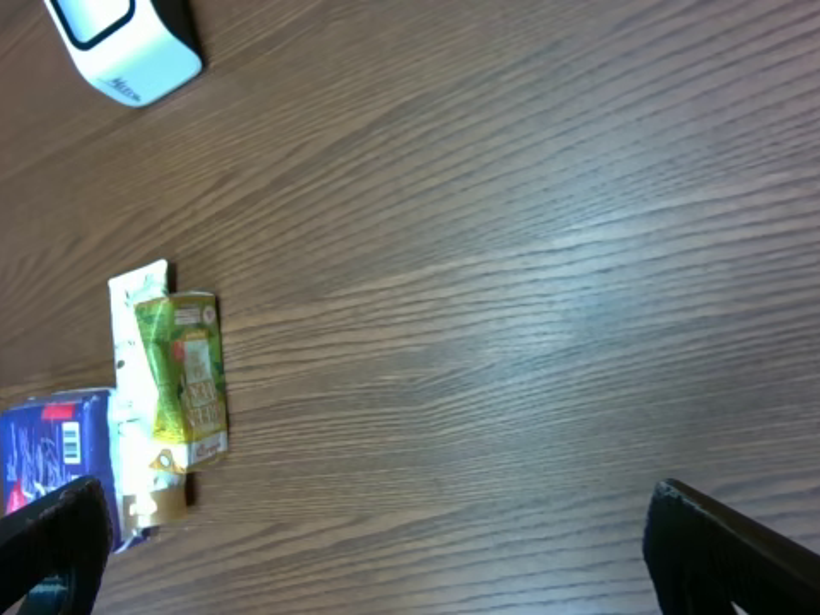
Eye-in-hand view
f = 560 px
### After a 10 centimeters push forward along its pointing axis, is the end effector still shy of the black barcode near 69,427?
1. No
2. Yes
2.

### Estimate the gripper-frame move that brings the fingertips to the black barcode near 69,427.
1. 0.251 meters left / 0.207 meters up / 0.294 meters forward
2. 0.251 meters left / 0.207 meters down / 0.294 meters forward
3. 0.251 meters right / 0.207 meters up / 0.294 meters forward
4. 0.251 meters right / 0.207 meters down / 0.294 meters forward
2.

